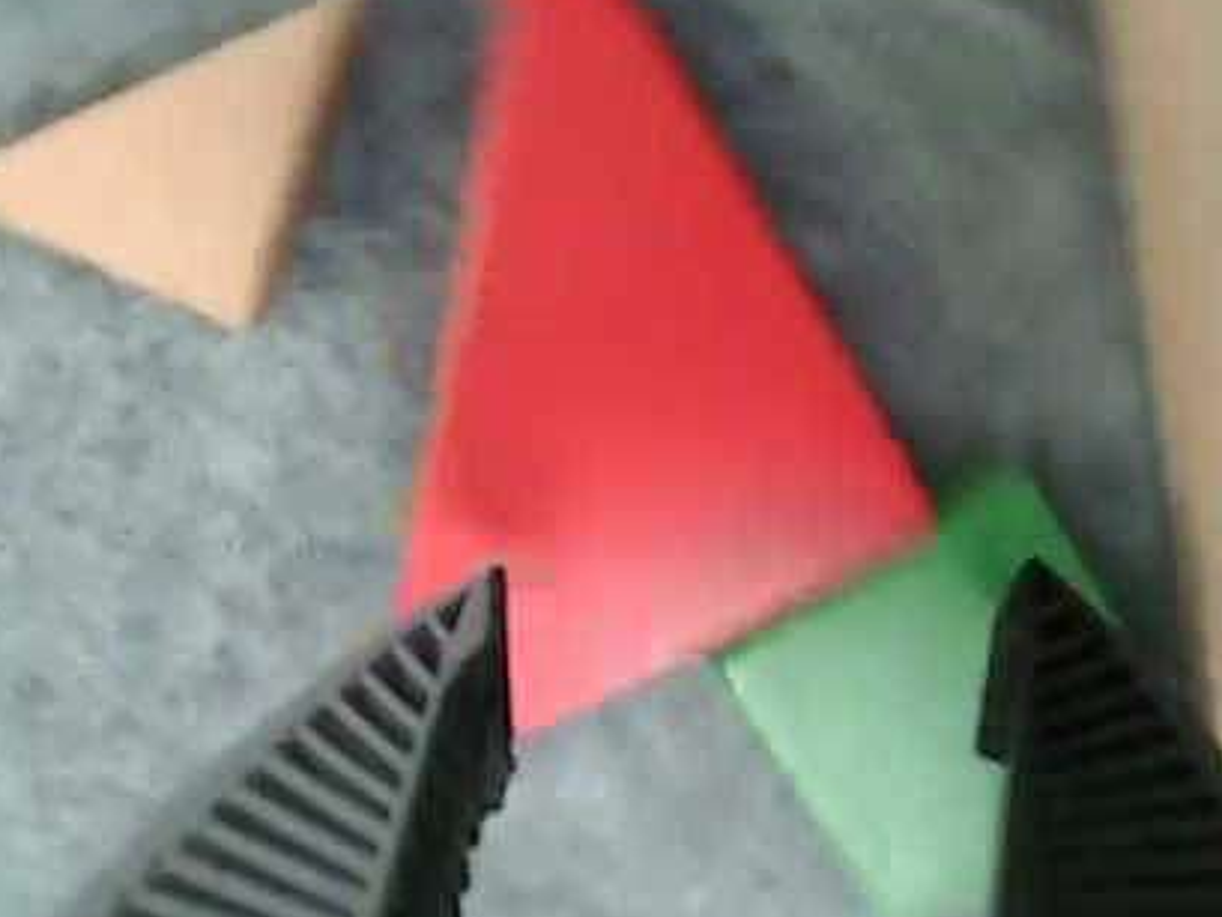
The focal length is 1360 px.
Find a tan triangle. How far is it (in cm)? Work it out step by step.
Pixel: (168, 183)
Opposite edges: (138, 85), (249, 321)
Apparent size = sqrt((249 - 138)**2 + (321 - 85)**2) = 261 px
Real size ~ 2.4 cm
Depth = focal length * real size / apparent size = 1360 * 2.4 / 261 = 12.5 cm
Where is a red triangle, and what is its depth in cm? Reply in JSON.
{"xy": [661, 440], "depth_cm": 13.1}
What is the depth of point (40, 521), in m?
0.151
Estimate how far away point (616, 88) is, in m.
0.125
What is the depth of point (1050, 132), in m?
0.124
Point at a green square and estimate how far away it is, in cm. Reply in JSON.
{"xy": [861, 691], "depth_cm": 13.5}
